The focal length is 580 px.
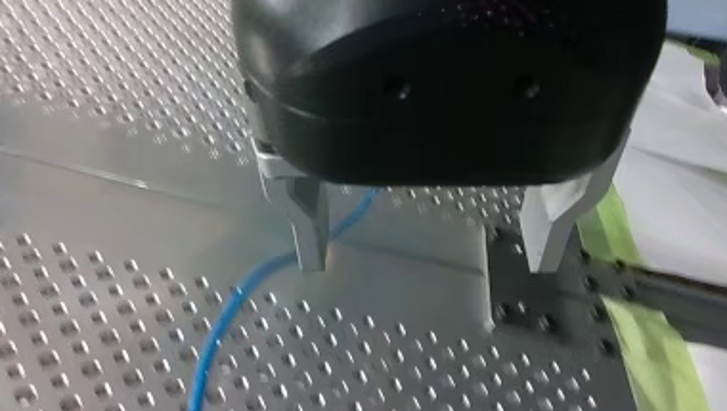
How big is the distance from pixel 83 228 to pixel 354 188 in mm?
186

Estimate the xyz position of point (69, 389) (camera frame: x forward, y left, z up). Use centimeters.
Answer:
(27.2, 13.6, -8.5)

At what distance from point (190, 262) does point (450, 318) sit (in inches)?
6.41

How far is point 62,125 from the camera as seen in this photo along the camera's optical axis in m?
0.418

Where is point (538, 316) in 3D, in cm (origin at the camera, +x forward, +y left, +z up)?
(38.2, -11.7, -7.4)

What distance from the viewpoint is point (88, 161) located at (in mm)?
395

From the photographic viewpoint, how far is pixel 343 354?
1.059 feet

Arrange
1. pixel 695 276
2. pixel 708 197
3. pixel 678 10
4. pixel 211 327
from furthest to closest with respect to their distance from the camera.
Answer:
pixel 678 10
pixel 708 197
pixel 695 276
pixel 211 327

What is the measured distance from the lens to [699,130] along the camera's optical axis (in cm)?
72.4

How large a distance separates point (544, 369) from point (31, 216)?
1.041ft

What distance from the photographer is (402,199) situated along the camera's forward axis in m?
0.447

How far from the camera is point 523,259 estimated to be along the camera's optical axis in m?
0.422

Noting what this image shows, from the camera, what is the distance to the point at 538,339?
0.367m

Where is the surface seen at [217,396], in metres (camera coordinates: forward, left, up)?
(0.289, 0.073, -0.095)

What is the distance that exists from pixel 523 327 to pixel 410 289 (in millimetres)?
77

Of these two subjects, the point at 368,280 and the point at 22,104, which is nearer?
the point at 368,280

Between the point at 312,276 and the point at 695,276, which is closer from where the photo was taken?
the point at 312,276

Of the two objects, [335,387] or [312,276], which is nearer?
[335,387]

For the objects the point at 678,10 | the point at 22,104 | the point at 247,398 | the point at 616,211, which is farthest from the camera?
the point at 678,10

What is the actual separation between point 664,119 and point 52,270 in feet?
2.285

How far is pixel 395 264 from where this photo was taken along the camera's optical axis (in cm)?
39.0

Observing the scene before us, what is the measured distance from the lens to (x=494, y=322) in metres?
0.367

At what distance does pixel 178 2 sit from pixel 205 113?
20.5 centimetres
